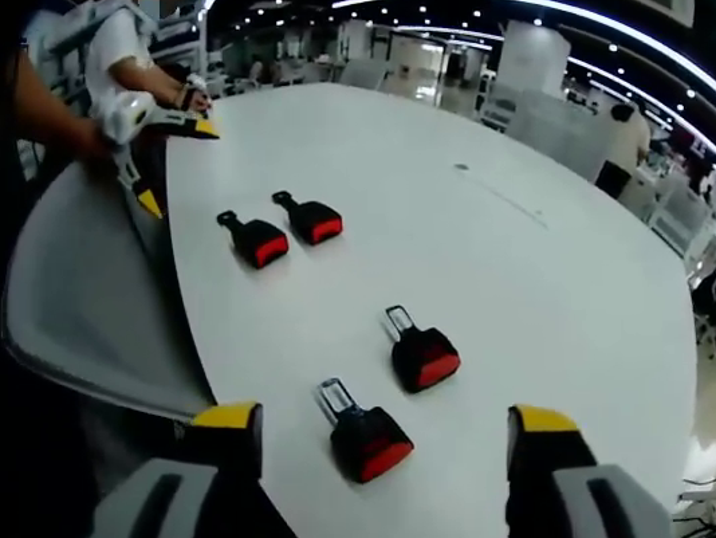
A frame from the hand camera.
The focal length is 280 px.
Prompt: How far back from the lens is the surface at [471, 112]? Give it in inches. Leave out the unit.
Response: 162.6

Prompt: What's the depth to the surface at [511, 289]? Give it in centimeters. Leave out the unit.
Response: 32.9

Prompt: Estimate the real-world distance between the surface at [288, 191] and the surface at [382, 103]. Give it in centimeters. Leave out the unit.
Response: 94.6

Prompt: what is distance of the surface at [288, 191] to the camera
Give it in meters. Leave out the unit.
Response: 0.470

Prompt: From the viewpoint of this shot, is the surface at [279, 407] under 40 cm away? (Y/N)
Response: Y

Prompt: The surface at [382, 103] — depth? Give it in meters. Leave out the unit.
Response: 1.144

